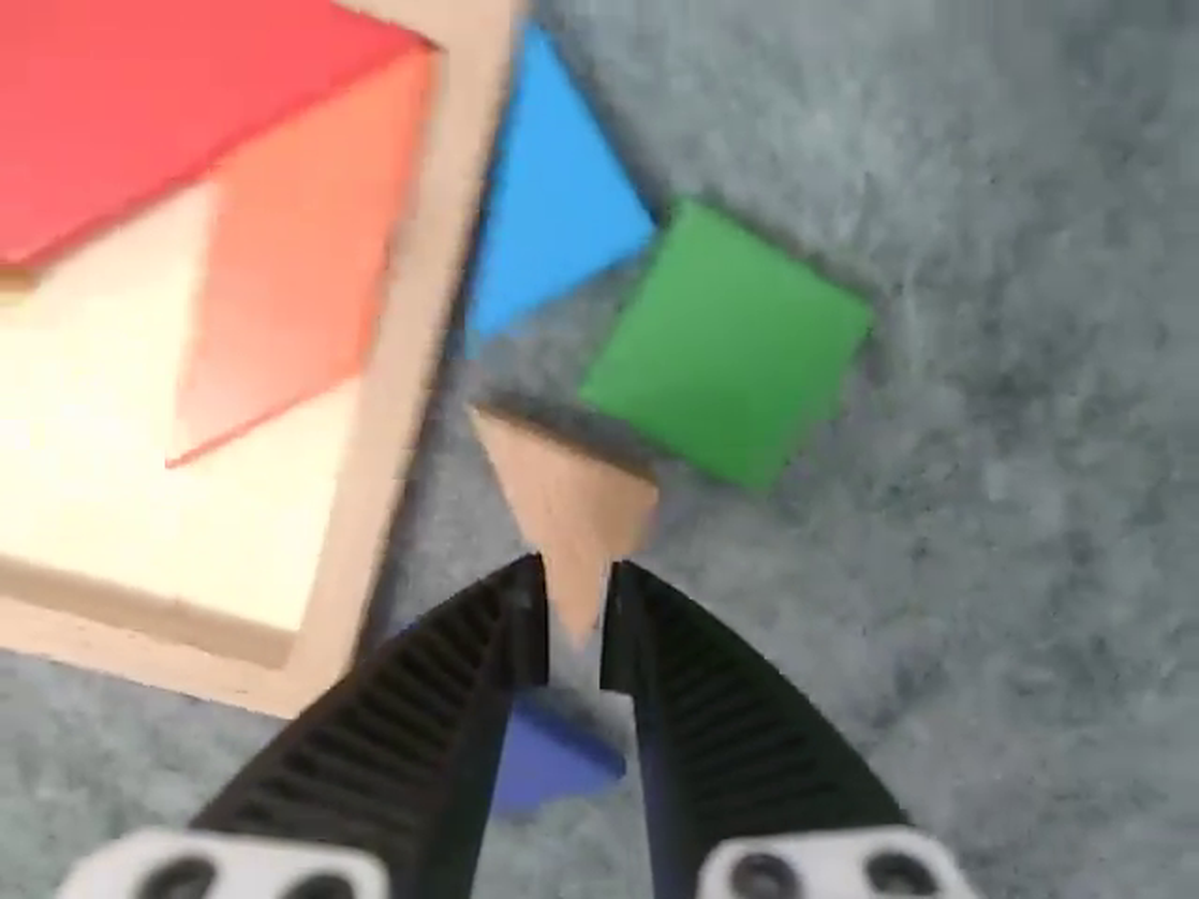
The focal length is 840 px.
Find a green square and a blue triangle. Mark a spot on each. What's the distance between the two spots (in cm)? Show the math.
Green square: pixel (729, 341), depth ≈ 13.3 cm
Blue triangle: pixel (547, 197), depth ≈ 12.6 cm
Offset across the image ≈ 3.5 cm
Depth offset = 13.3 − 12.6 = 0.7 cm
Straight-line distance = √(offset across the image² + depth offset²) = √(3.5² + 0.7²) = 3.6 cm
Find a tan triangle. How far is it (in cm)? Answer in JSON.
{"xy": [559, 491], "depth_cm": 13.8}
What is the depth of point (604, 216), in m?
0.127
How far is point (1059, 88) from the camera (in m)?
0.135
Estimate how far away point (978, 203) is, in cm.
13.8
